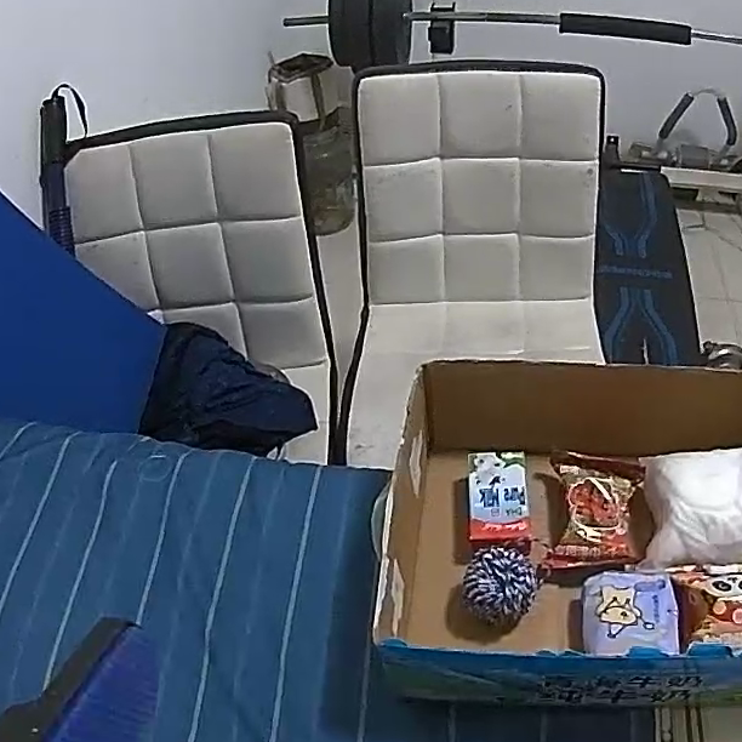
blue-white yarn ball pixel: <496, 582>
white soft bag pixel: <706, 506>
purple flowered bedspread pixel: Purple flowered bedspread not visible.
red snack pack (x, y): <597, 509>
